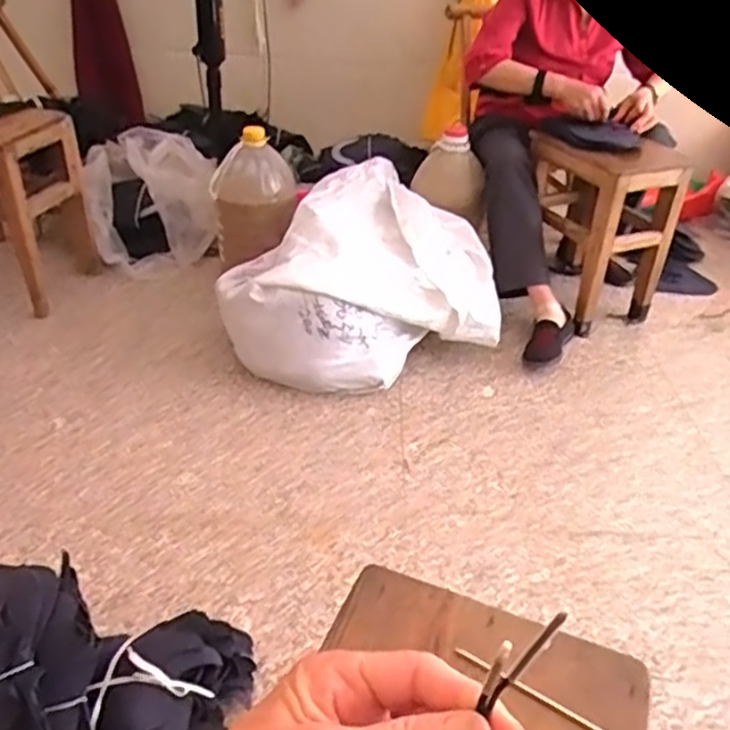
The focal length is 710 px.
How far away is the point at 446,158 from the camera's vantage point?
5.516ft

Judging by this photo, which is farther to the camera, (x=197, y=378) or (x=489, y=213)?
(x=489, y=213)

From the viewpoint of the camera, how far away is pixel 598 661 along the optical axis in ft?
1.719

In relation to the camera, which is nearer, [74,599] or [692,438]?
[74,599]

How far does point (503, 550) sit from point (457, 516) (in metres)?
0.099

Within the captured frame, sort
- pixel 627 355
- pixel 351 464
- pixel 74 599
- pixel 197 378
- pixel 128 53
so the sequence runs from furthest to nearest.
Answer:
pixel 128 53 → pixel 627 355 → pixel 197 378 → pixel 351 464 → pixel 74 599

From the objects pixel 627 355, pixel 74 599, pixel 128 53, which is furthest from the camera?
pixel 128 53

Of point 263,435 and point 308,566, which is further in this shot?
point 263,435

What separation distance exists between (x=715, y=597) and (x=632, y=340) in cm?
73.1

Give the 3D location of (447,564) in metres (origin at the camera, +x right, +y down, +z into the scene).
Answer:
(0.130, 0.315, 1.121)

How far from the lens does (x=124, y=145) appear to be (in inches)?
67.84

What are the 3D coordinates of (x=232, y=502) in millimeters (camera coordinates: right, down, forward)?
(-225, 234, 1205)

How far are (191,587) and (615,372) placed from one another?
1011 millimetres

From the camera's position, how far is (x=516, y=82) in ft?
5.522

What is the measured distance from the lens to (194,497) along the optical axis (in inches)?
47.51

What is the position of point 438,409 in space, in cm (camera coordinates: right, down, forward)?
(15.0, 9.0, 144.3)

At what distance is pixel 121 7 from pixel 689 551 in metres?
2.080

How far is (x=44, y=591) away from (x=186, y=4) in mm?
2296

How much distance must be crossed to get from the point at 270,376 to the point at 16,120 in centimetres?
72.6

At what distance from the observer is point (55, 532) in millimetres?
1137

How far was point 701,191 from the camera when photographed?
2234 mm

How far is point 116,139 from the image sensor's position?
1716 millimetres

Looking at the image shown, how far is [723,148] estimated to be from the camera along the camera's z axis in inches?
88.93
